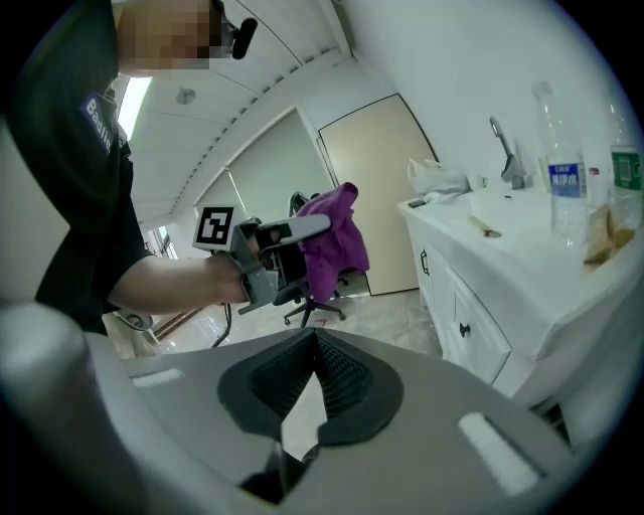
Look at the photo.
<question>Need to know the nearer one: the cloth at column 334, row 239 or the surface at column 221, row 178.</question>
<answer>cloth at column 334, row 239</answer>
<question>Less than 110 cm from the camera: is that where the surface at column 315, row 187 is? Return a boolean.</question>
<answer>False</answer>
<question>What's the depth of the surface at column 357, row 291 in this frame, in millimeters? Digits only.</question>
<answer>1646</answer>
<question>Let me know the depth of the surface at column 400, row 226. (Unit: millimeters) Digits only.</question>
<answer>1231</answer>
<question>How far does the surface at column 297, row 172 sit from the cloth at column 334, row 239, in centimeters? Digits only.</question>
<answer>223.2</answer>
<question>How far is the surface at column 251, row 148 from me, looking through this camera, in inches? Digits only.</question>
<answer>86.1</answer>
